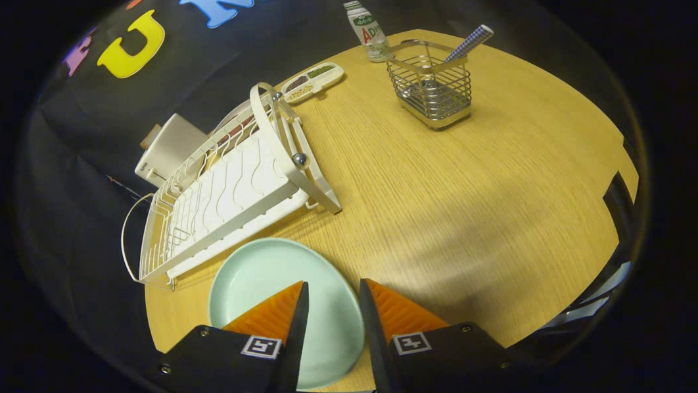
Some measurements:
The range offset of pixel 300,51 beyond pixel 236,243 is 34 cm.
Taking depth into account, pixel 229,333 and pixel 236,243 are 20 cm apart.
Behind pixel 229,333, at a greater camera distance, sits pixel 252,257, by 15 cm.
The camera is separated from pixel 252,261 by 21 cm.
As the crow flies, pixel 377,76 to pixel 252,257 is 41 cm.
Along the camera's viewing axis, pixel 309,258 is 19 cm out.
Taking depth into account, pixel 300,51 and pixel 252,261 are 76 cm apart.
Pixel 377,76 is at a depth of 36 cm.
